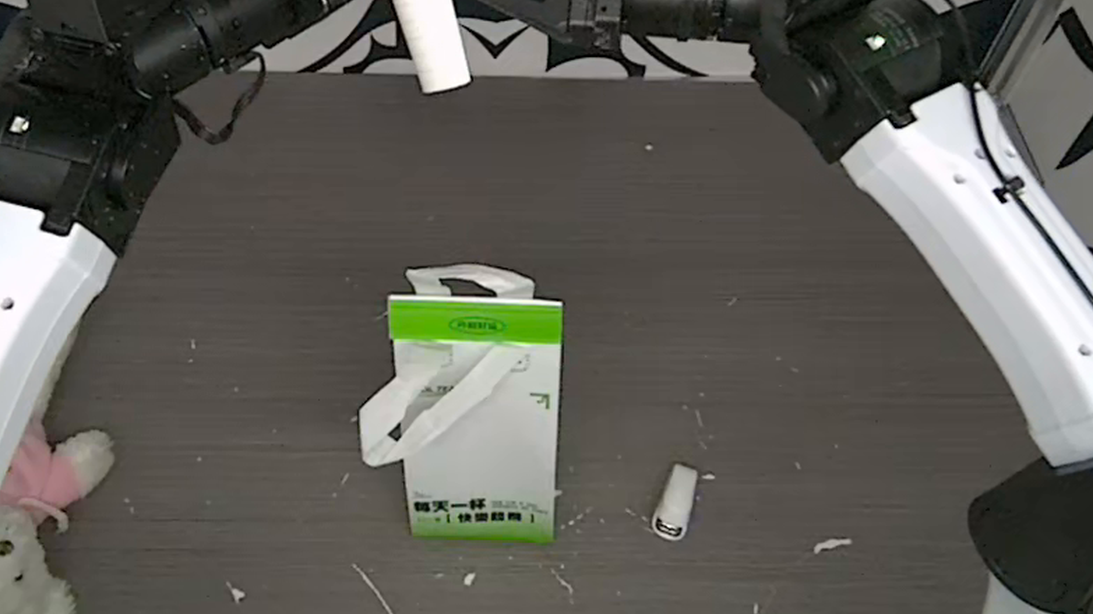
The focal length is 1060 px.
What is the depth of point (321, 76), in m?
1.246
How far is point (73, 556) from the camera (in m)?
0.886
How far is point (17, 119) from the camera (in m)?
0.475
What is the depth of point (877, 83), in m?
0.519
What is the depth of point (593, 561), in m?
0.882
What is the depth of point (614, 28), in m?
0.575
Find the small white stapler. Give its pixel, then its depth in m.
(673, 514), 0.878 m
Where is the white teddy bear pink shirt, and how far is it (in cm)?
(20, 592), 79.9 cm
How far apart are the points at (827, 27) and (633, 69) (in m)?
0.737
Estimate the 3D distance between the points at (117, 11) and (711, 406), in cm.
68.1
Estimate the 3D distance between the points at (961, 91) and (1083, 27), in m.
0.746
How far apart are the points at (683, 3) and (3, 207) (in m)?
0.361
